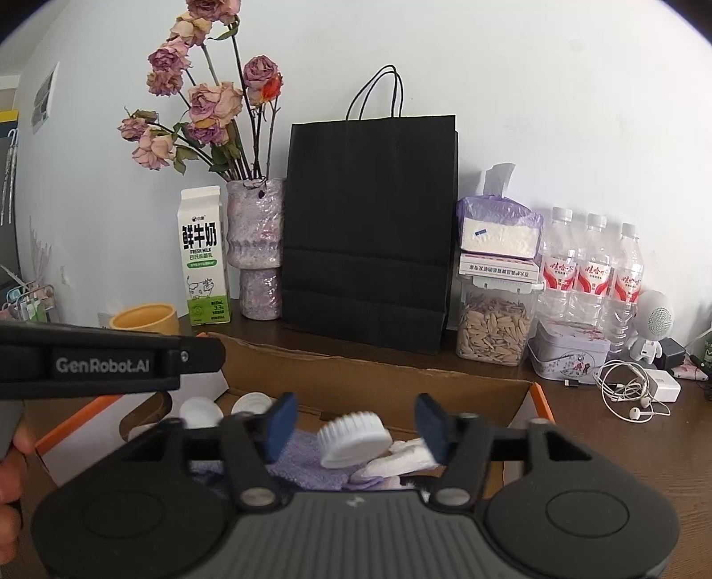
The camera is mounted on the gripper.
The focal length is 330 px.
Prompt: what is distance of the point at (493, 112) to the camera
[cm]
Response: 41.0 cm

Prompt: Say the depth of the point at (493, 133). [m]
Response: 0.423 m

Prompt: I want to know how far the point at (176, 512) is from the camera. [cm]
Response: 4.6 cm

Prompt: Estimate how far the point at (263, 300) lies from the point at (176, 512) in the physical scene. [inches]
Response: 20.5 in

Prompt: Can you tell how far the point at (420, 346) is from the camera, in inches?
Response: 18.0 in

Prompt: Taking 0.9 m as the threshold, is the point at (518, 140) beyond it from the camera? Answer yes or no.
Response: No

